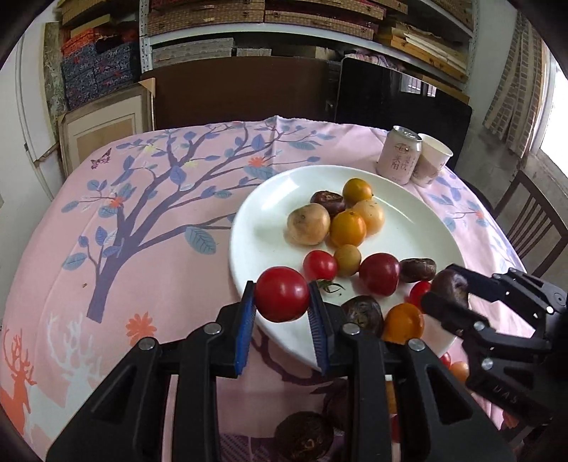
As for the spot at pixel <402, 287> and the spot at pixel <274, 320>, the farther away is the spot at pixel <402, 287>.
The distance from the spot at pixel <344, 287> to the spot at pixel <402, 287> is 6.6 cm.
In this image, the depth of the spot at pixel <203, 236> is roughly 22.5 cm.
